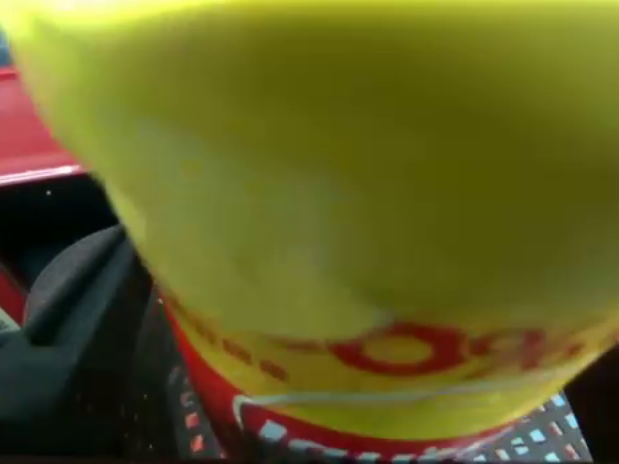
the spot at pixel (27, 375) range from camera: 6.8 cm
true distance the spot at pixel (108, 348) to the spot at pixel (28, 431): 2.0 cm
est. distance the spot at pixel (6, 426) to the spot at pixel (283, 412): 4.0 cm
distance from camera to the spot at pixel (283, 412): 7.1 cm
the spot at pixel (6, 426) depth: 6.2 cm
